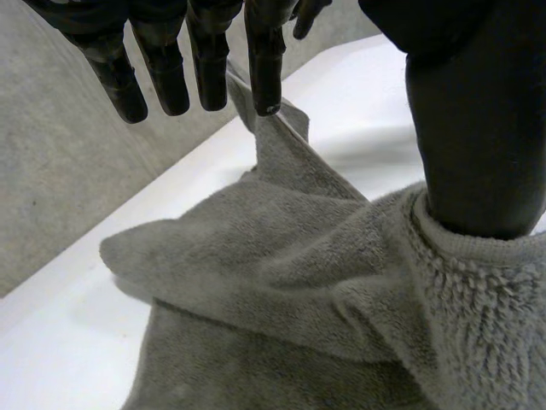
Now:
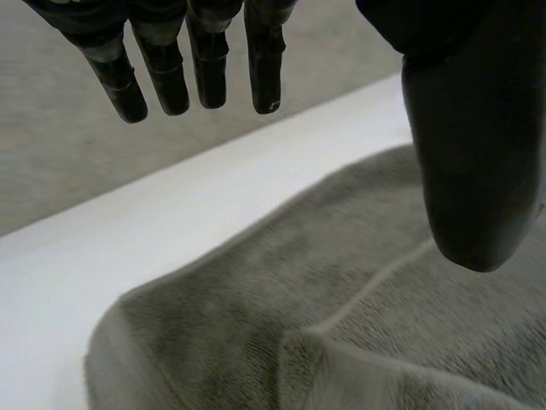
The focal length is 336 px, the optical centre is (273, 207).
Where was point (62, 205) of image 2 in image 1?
[26, 273]
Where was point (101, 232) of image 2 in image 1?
[79, 287]
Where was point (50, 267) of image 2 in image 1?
[40, 337]
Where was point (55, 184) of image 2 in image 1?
[11, 254]
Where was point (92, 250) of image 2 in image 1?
[78, 307]
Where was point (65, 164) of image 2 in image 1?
[16, 231]
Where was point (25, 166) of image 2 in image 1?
out of view
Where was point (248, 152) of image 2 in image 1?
[199, 168]
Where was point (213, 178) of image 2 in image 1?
[174, 202]
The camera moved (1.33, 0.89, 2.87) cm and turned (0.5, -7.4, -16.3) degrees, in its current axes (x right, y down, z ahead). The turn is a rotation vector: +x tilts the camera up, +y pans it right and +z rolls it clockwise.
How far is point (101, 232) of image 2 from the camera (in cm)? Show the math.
Match in image 1: (79, 287)
Lens distortion: small
Corrected for the turn = (79, 287) rotated by (-0.5, 7.4, 16.3) degrees = (119, 237)
Disparity in x = 119 - 101 = 18 px
Pixels from centre = 119 - 273 = -154 px
Depth = (focal length * move right - pixels from centre * move ahead) / disparity = (336 * 1.33 - (-154) * 2.87) / 18 = (446.88 - (-441.98)) / 18 = 888.86 / 18 = 49.4 cm
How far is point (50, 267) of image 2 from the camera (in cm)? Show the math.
Match in image 1: (40, 337)
Lens distortion: small
Corrected for the turn = (40, 337) rotated by (-0.5, 7.4, 16.3) degrees = (74, 270)
Disparity in x = 74 - 50 = 24 px
Pixels from centre = 74 - 273 = -199 px
Depth = (focal length * move right - pixels from centre * move ahead) / disparity = (336 * 1.33 - (-199) * 2.87) / 24 = (446.88 - (-571.13)) / 24 = 1018.01 / 24 = 42.4 cm
